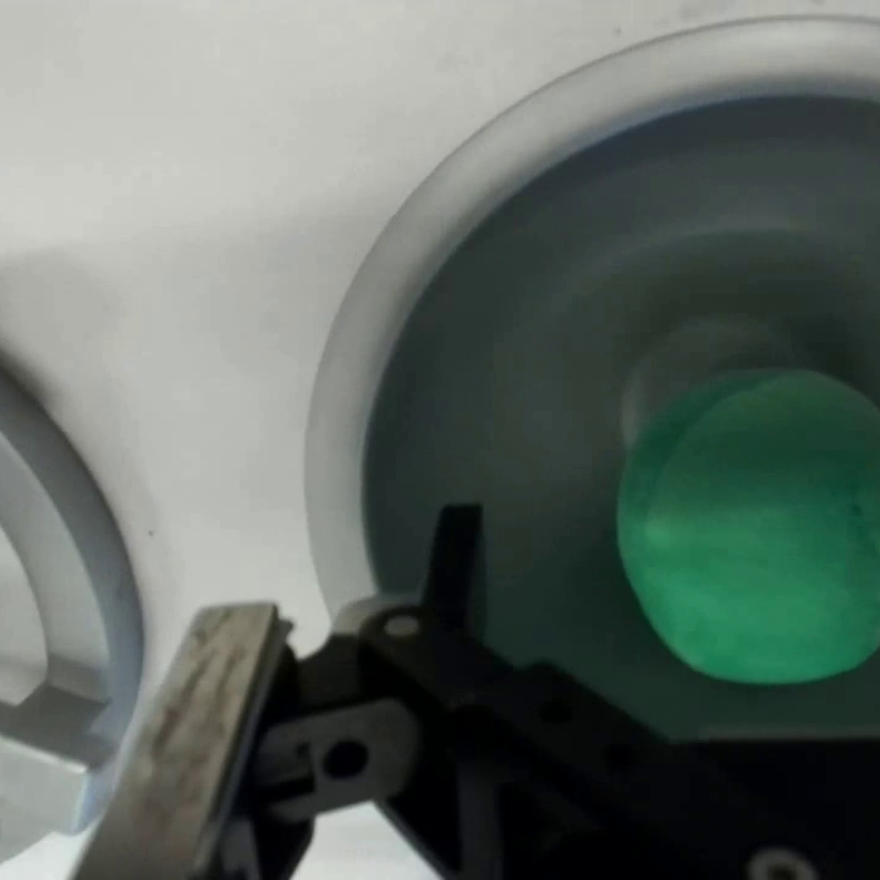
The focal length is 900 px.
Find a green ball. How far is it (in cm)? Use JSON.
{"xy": [769, 532], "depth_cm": 14.5}
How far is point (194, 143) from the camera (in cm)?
15.1
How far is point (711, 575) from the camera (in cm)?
14.8
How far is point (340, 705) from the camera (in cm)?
10.6
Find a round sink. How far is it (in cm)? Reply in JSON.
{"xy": [346, 403], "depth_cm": 16.2}
